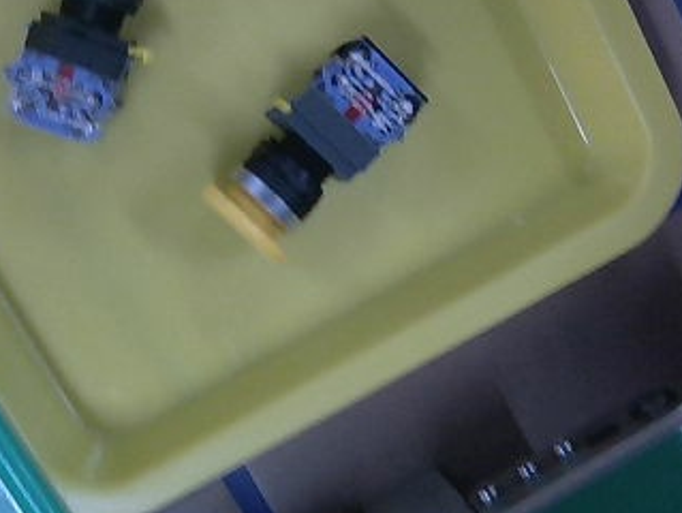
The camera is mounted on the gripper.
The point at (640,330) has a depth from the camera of 38.9 centimeters.
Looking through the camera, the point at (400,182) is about 36.7 centimeters away.
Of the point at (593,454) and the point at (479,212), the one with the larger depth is the point at (479,212).
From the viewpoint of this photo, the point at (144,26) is 34.7 centimeters away.
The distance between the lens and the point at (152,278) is 35.9 centimeters.
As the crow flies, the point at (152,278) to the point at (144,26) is 8.9 centimeters.
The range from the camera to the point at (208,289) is 36.3 centimeters.
